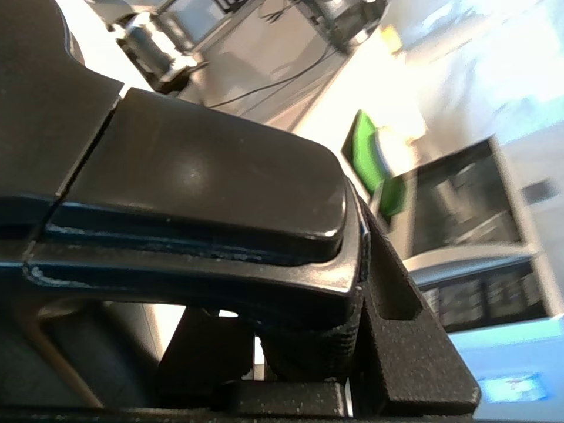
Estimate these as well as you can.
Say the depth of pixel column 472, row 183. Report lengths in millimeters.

Pixel column 472, row 183 sits about 729 mm away.

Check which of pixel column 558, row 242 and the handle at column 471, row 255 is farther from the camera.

I'd go with pixel column 558, row 242.

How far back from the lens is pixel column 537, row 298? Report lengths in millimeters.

I'd estimate 446 mm.

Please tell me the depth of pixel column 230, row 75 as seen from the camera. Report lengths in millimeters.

Pixel column 230, row 75 sits about 1524 mm away.

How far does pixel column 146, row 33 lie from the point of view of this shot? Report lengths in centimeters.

About 113.8 cm.

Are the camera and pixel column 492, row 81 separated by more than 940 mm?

yes

